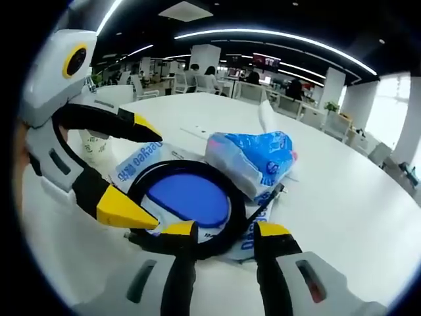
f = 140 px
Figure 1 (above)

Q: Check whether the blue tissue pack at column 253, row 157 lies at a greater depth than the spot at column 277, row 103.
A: no
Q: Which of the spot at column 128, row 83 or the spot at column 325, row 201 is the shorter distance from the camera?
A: the spot at column 325, row 201
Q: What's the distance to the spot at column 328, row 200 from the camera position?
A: 19.5 centimeters
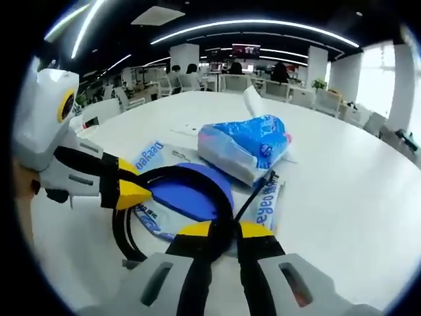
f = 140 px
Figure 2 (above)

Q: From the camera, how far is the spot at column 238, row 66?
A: 225.4 centimeters
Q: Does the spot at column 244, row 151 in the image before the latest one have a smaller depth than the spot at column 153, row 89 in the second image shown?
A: yes
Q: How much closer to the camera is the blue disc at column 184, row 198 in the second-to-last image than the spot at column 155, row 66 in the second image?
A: 378.1 centimeters
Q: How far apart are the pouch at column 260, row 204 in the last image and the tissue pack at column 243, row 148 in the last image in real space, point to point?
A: 6.8 centimeters
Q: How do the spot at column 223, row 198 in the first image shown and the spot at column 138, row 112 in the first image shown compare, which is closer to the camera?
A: the spot at column 223, row 198 in the first image shown
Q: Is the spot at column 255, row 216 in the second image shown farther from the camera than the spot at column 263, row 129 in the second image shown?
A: no
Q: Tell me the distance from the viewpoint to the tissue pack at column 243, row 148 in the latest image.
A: 16.5 centimeters
